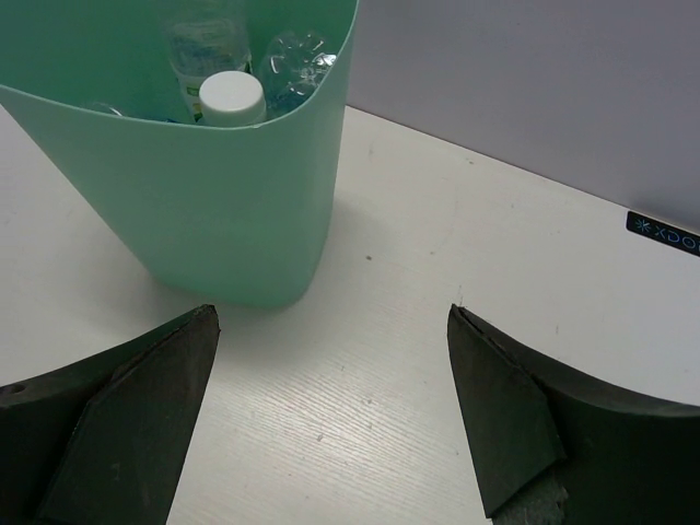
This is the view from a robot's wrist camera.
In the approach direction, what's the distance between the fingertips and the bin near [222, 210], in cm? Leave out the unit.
12.2
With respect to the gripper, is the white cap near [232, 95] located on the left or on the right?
left
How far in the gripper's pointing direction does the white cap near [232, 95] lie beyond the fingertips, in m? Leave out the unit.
0.169
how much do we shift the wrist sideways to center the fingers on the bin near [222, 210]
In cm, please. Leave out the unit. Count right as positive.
-7.7
